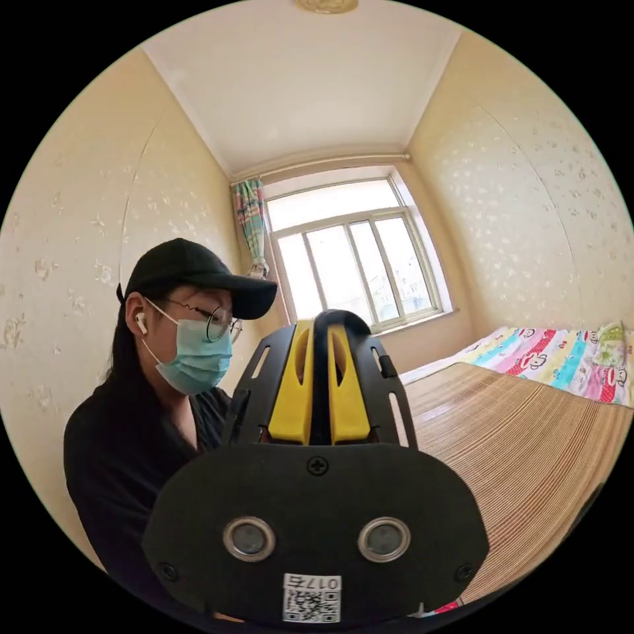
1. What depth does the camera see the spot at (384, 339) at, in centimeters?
181.3 centimeters.
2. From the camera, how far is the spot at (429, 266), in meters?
1.985 meters.
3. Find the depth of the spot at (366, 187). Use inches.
85.6 inches.
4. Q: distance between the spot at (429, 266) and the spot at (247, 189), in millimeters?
2507 millimeters.
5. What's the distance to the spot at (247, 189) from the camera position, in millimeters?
1939 millimeters.
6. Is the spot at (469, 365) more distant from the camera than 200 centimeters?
No.
